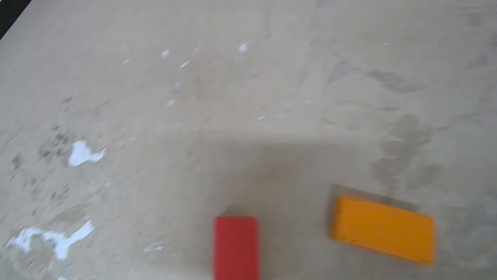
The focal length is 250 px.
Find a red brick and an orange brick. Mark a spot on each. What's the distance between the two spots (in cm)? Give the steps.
Red brick: pixel (237, 251), depth ~ 16.5 cm
Orange brick: pixel (385, 228), depth ~ 15.9 cm
Difference across the image ~ 9.5 cm
Depth difference = 16.5 - 15.9 = 0.6 cm
Distance = sqrt(difference across the image**2 + depth difference**2) = sqrt(9.5**2 + 0.6**2) = 9.5 cm
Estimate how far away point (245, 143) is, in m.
0.200
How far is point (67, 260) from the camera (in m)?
0.190
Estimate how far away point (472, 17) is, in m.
0.211
